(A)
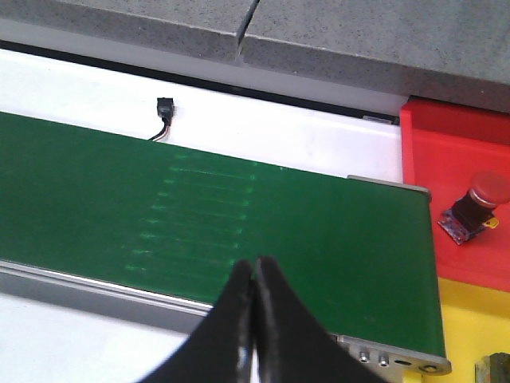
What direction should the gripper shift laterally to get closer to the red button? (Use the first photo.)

right

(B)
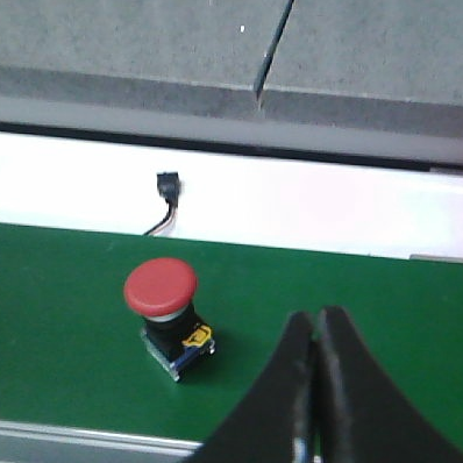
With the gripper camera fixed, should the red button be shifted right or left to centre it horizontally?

right

